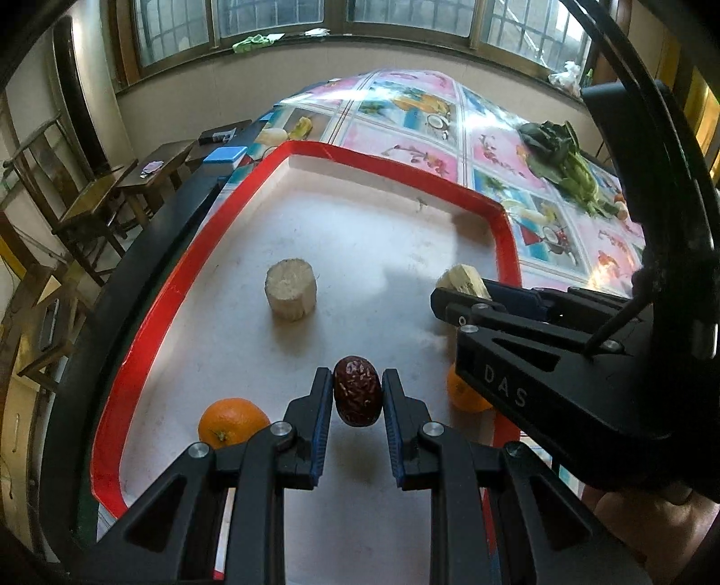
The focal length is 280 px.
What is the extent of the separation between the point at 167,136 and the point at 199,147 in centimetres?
56.3

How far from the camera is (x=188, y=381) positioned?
12.4 cm

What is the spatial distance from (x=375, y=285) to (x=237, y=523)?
143 millimetres

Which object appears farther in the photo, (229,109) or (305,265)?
(229,109)

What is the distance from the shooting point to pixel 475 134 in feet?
0.92

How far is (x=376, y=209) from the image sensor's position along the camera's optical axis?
0.20m

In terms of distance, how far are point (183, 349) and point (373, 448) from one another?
0.11 meters

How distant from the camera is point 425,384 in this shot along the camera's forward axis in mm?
138

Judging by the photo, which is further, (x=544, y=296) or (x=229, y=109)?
(x=229, y=109)

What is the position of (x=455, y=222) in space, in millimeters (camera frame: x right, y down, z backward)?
(79, -66, -207)

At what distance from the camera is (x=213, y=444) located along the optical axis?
0.09 metres

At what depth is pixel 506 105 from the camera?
799mm

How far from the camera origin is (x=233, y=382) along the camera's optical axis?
0.420ft

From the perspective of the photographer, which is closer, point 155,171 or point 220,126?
point 155,171

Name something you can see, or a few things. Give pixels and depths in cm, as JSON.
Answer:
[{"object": "red-rimmed tray", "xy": [504, 225], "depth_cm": 18.1}, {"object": "red date", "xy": [358, 390], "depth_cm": 10.5}]

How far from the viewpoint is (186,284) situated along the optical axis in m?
0.14

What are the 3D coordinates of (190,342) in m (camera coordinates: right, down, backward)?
(-0.093, 0.021, -0.134)

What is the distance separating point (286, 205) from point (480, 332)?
0.16 meters
